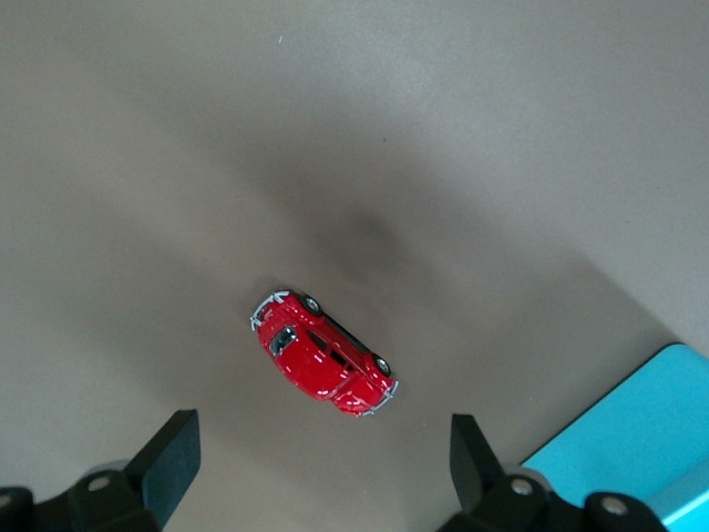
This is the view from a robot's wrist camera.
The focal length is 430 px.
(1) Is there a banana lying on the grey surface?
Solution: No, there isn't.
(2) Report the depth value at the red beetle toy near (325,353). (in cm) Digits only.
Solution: 28.4
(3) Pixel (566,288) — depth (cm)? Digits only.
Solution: 29.2
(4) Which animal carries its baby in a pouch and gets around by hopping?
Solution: A kangaroo carries its baby in a pouch and hops around.
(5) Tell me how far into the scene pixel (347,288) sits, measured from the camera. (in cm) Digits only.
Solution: 30.2
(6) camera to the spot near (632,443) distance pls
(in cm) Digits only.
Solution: 27.5
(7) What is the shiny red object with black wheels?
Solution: A toy car
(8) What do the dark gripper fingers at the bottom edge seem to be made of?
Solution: They seem to be made of black plastic, with metal screws or pins.
